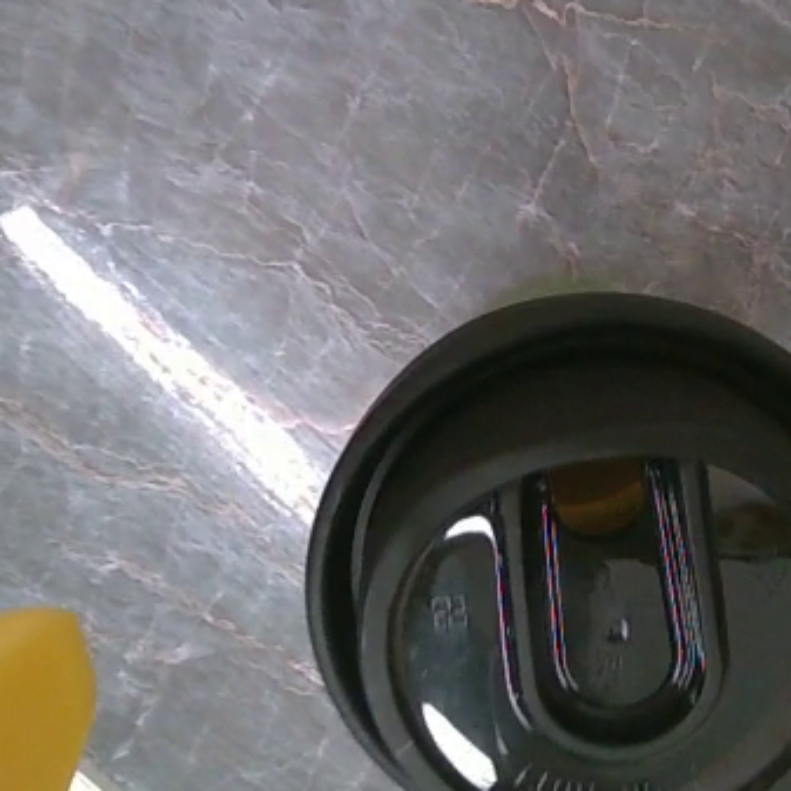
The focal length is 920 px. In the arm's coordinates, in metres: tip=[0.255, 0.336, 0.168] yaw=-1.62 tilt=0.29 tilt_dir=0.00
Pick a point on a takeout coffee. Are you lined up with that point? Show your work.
Takeout coffee: at (609, 576)
Going straight down, the gripper lands at: (525, 530)
Offset right in the picture ≈ 0.012 m
Offset up in the picture ≈ -0.008 m
Picture right, in the arm's axes = (cos(yaw), sin(yaw)) = (cos(-1.62), sin(-1.62)) = (-0.049, -0.999)
Picture up, in the arm's axes = (-sin(yaw), cos(yaw)) = (0.999, -0.049)
Move = offset right × picture right + offset up × picture up = 0.012 × (-0.049, -0.999) + (-0.008) × (0.999, -0.049) = (-0.009, -0.012) m
Target = tip + move = (0.255, 0.336) + (-0.009, -0.012) = (0.246, 0.324) m
Length of the move = √((-0.009)² + (-0.012)²) = 0.015 m
Lined up (within 0.02 m)? 0.015 < 0.02, so yes
